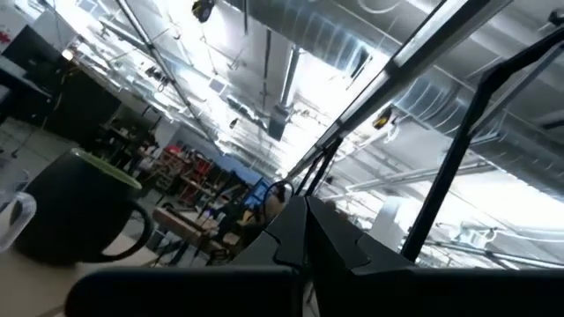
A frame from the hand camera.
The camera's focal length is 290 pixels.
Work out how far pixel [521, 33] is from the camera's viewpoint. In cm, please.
Around 181.1 cm.
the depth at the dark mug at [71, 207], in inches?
It's about 11.2 in away.
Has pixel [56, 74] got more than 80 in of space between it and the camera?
yes
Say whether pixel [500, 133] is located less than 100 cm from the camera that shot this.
no
